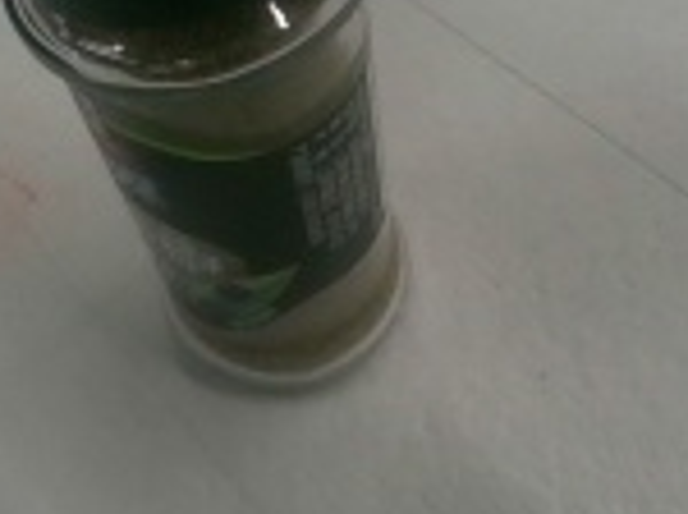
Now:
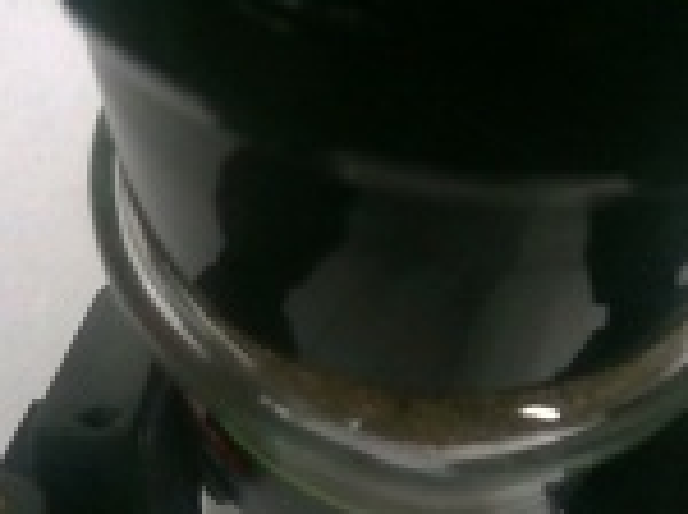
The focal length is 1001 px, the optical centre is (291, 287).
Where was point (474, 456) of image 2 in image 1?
moved
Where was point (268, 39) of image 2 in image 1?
moved
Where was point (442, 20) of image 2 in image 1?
moved
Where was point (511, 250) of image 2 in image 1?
on the gripper
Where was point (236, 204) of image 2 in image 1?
on the gripper
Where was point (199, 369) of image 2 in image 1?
on the gripper
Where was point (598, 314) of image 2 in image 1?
on the gripper
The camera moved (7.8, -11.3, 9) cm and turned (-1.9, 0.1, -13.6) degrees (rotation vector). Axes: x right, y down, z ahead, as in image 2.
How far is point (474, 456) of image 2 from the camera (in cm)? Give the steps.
In image 1: it moved, so can't triangulate
Estimated depth ~ 6.0 cm
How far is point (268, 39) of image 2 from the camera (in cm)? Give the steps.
In image 1: it moved, so can't triangulate
Estimated depth ~ 4.3 cm
